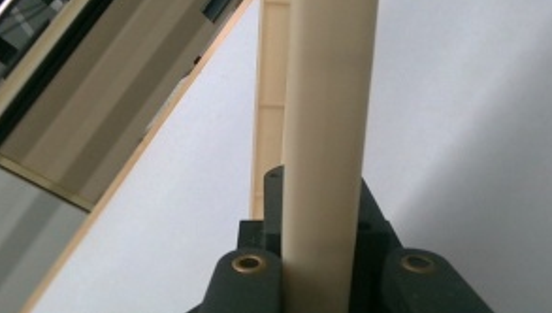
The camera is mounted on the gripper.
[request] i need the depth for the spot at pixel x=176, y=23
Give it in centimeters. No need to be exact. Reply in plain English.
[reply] Looking through the camera, the spot at pixel x=176, y=23 is about 145 centimeters away.
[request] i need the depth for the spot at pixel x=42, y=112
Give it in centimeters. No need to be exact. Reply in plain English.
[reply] Looking through the camera, the spot at pixel x=42, y=112 is about 127 centimeters away.
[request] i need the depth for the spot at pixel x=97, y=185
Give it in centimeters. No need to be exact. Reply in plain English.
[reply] Looking through the camera, the spot at pixel x=97, y=185 is about 142 centimeters away.
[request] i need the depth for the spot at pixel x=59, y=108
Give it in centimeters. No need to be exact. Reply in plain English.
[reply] Looking through the camera, the spot at pixel x=59, y=108 is about 130 centimeters away.
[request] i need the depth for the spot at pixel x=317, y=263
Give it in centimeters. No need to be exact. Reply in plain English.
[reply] Looking through the camera, the spot at pixel x=317, y=263 is about 7 centimeters away.
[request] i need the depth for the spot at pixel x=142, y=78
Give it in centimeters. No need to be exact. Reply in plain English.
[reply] Looking through the camera, the spot at pixel x=142, y=78 is about 143 centimeters away.
